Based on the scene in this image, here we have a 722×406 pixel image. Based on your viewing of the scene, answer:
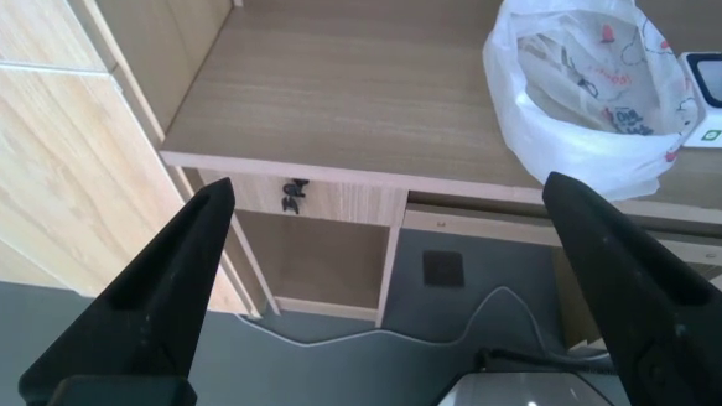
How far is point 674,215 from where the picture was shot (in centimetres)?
50.0

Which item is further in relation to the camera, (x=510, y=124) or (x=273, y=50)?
(x=273, y=50)

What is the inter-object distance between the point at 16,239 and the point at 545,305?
1.25m

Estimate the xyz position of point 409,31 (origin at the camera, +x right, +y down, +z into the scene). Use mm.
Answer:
(76, -272, 660)

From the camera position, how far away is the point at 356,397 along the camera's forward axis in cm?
99.4

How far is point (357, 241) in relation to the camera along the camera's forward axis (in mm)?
1091

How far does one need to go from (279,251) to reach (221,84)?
0.51 meters

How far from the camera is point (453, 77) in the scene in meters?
0.60

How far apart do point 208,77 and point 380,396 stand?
0.82 m

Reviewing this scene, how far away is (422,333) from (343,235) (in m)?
0.33

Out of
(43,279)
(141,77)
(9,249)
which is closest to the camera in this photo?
(141,77)

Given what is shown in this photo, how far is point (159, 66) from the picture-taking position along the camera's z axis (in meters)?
0.48

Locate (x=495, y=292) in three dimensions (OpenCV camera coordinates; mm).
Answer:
(374, 252, 1159)

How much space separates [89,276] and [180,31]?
66.5cm

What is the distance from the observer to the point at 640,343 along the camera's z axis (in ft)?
0.29

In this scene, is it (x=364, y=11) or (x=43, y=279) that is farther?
(x=43, y=279)

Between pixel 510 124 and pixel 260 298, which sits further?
pixel 260 298

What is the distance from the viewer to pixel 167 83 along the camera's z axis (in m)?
0.51

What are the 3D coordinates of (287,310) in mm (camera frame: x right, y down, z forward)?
(-198, 289, 1097)

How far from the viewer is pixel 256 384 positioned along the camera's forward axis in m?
1.01

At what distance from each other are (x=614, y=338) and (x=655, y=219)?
57.7cm

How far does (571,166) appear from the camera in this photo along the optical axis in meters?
0.42

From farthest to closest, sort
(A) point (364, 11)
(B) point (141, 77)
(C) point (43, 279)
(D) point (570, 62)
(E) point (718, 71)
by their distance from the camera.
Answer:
(C) point (43, 279)
(A) point (364, 11)
(D) point (570, 62)
(E) point (718, 71)
(B) point (141, 77)
